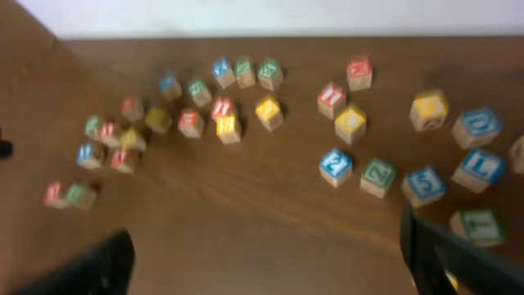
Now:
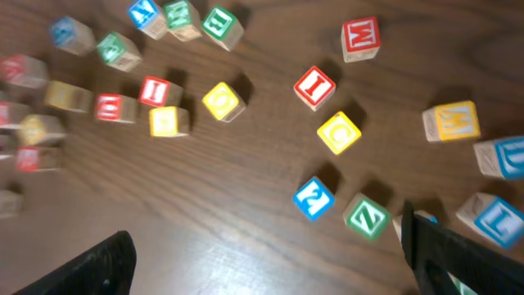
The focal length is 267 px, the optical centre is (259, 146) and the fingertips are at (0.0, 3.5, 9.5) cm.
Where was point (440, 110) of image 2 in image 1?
[418, 102]
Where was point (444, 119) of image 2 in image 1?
[422, 107]
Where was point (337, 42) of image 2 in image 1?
[345, 80]
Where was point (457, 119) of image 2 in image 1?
[429, 106]
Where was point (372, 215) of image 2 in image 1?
[381, 172]
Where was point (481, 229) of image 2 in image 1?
[468, 174]
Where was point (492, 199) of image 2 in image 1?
[469, 152]
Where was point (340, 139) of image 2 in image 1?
[351, 124]
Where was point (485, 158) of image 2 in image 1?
[458, 134]
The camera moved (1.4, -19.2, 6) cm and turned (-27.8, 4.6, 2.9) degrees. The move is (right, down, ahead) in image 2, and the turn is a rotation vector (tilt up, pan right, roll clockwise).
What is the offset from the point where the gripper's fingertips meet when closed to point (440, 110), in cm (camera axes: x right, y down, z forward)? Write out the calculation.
Match in image 1: (418, 102)
Lens distortion: small
Corrected for the turn = (418, 102) rotated by (27.8, -4.6, -2.9) degrees = (417, -60)
Disparity in y = -60 − 110 = -170 px
Pixels from centre = -60 − 146 = -206 px
Depth = (focal length × move down − pixels from centre × move ahead) ÷ disparity = (267 × (-19.2) − (-206) × 6) ÷ (-170) = (-5126.4 − (-1236)) ÷ (-170) = -3890.4 ÷ (-170) = 22.9 cm
Right of the camera ≈ 15.8 cm
Down from the camera ≈ -3.1 cm
From the fingertips = (right, down, depth) − fingertips = (15.8, -3.1, 22.9) − (0.0, 3.5, 9.5) = (15.8, -6.6, 13.4) cm
Between the fingers? no
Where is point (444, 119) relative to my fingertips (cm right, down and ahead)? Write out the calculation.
Match in image 1: (422, 107)
Lens distortion: small
Corrected for the turn = (422, 107) rotated by (27.8, -4.6, -2.9) degrees = (420, -52)
Disparity in y = -52 − 119 = -171 px
Pixels from centre = -52 − 146 = -198 px
Depth = (focal length × move down − pixels from centre × move ahead) ÷ disparity = (267 × (-19.2) − (-198) × 6) ÷ (-171) = (-5126.4 − (-1188)) ÷ (-171) = -3938.4 ÷ (-171) = 23.0 cm
Right of the camera ≈ 16.2 cm
Down from the camera ≈ -2.4 cm
From the fingertips = (right, down, depth) − fingertips = (16.2, -2.4, 23.0) − (0.0, 3.5, 9.5) = (16.2, -5.9, 13.5) cm
Between the fingers? no
